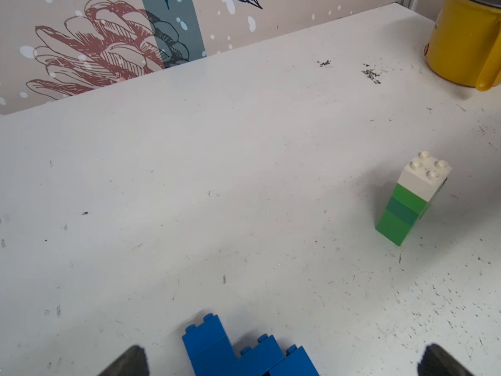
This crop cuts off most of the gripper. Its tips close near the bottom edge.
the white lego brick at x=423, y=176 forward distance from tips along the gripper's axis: 16.3 cm.
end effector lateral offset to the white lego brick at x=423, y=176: 12.3 cm to the right.
